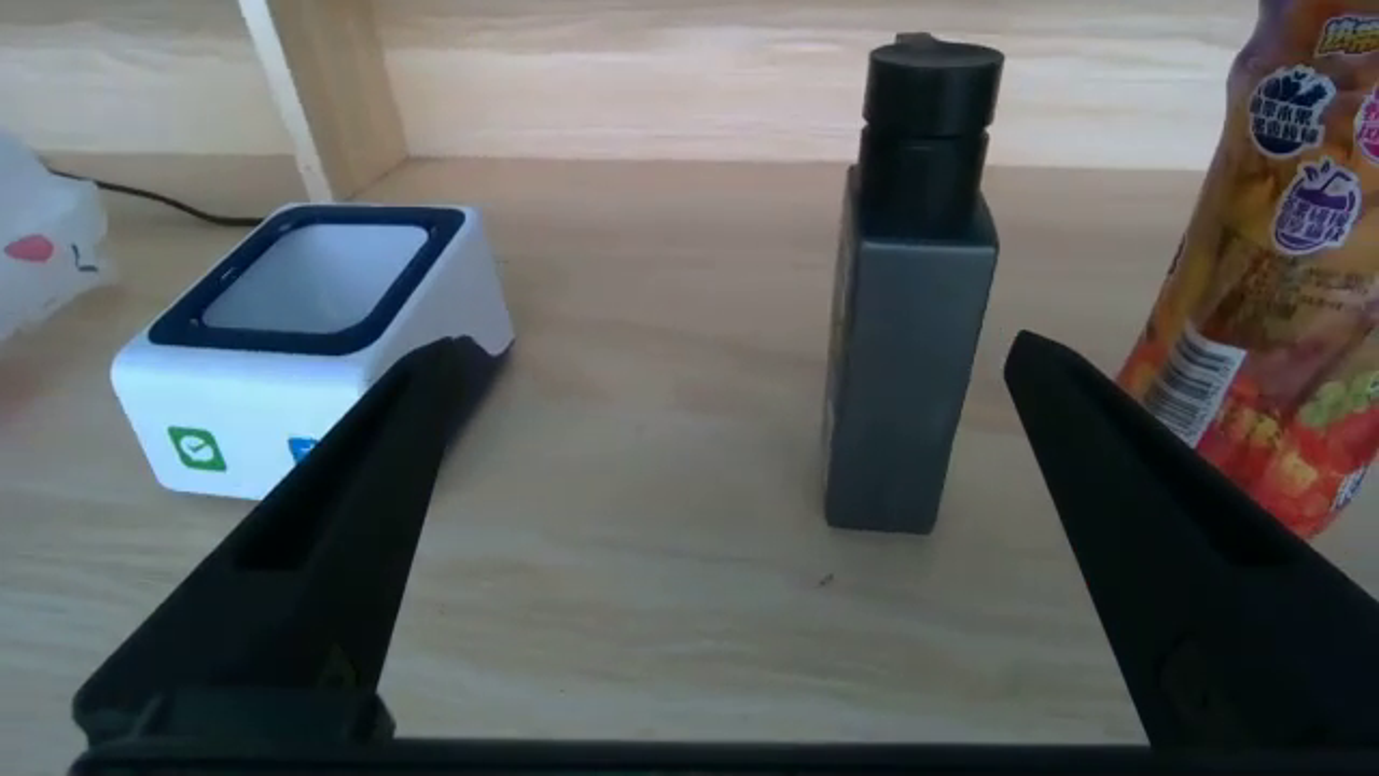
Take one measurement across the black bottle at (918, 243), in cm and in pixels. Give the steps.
True span ≈ 13.7 cm
Edges: (884, 528), (943, 42)
Apparent span = √((943 - 884)² + (528 - 42)²) = 490 px
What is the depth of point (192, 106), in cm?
51.2
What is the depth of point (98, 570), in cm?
22.4
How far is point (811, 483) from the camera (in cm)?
24.6
